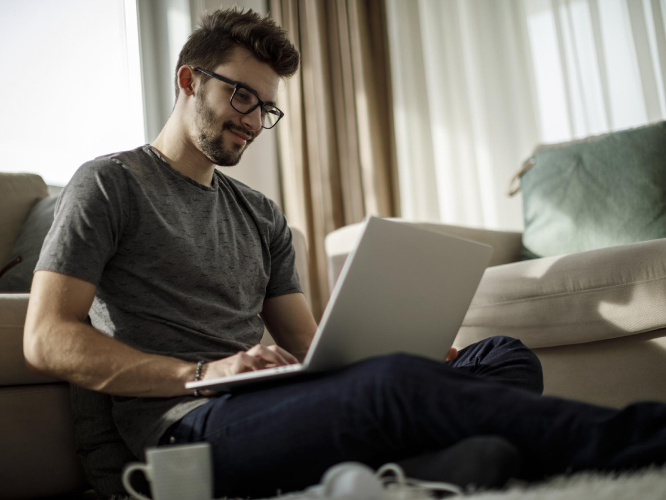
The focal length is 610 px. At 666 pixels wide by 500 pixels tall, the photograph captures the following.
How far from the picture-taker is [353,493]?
2.28 ft

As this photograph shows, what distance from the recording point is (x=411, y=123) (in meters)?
3.05

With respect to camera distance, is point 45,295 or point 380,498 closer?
point 380,498

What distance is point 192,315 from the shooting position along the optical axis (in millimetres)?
1118

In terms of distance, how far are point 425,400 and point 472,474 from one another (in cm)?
11

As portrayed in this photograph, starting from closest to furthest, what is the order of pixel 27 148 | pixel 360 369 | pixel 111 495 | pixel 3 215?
pixel 360 369, pixel 111 495, pixel 3 215, pixel 27 148

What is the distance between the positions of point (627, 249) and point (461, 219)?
4.67 ft

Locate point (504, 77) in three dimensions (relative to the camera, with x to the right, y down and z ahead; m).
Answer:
(0.82, -0.82, 2.88)

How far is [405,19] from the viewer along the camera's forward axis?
308 centimetres

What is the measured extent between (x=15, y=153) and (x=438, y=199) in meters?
1.87

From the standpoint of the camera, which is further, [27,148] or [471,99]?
[471,99]

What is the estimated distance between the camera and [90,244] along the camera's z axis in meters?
1.01

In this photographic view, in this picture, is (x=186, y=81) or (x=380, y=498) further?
(x=186, y=81)

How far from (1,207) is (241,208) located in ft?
2.64

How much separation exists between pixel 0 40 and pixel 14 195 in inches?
31.3

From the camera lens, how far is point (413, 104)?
3.05 m

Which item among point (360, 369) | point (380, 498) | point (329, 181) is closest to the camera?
point (380, 498)

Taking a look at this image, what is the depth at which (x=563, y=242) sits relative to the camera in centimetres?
209

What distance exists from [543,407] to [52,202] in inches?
57.3

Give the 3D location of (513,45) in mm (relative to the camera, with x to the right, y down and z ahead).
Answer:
(850, -963, 2854)

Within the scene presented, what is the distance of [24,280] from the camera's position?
152 centimetres

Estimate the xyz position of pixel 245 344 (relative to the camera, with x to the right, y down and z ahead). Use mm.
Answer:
(-170, 184, 1190)

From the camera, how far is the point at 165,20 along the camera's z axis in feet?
8.99
